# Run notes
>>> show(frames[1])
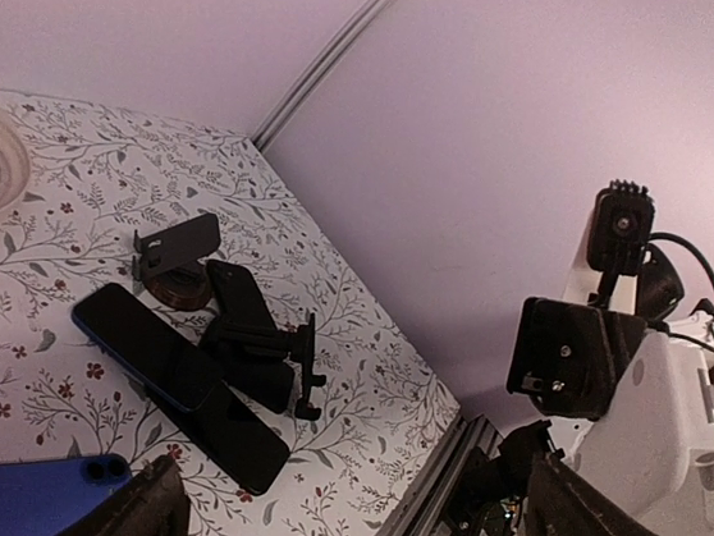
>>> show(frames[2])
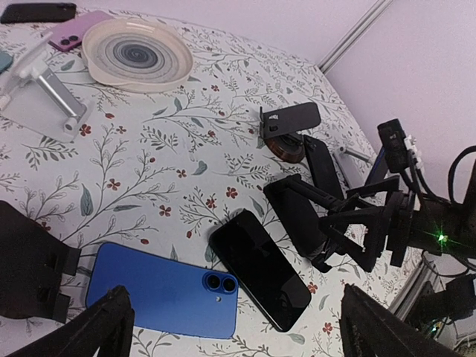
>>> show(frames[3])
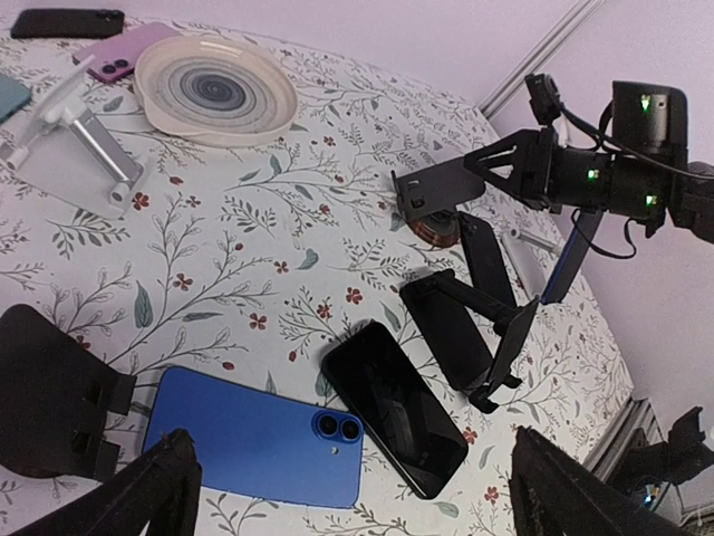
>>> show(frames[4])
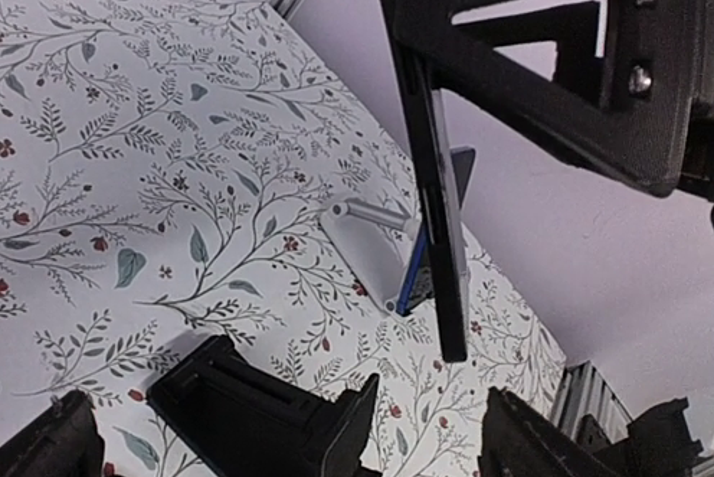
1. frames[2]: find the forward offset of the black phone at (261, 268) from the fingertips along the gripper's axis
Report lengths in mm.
142
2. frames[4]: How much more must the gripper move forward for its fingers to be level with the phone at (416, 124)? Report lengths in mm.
56
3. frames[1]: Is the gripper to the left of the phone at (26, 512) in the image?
No.
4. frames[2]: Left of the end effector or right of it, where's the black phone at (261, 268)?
right
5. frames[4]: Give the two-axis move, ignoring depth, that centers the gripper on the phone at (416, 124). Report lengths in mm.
right 33, then up 45
